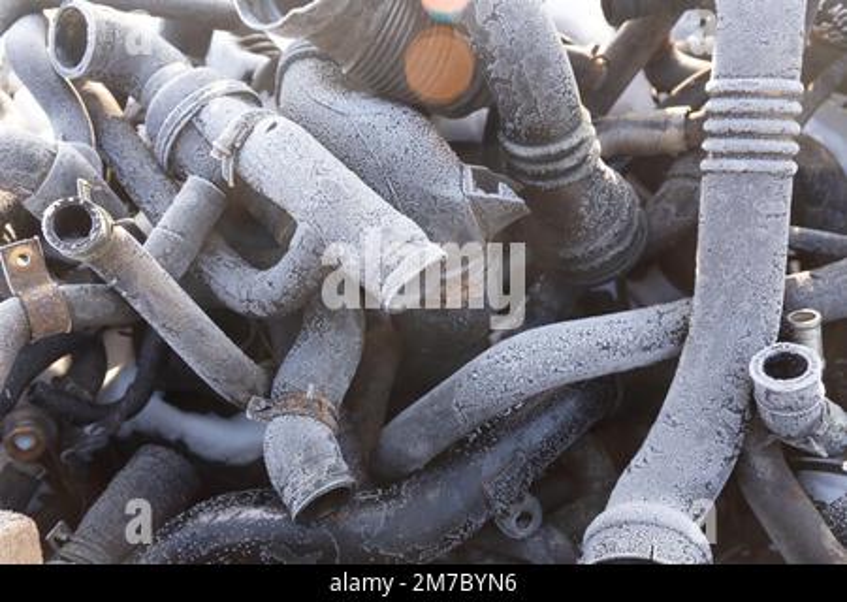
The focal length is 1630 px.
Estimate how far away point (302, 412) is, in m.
0.984
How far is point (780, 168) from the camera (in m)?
0.951
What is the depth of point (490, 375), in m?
1.011
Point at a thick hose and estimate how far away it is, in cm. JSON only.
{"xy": [392, 508], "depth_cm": 102.4}
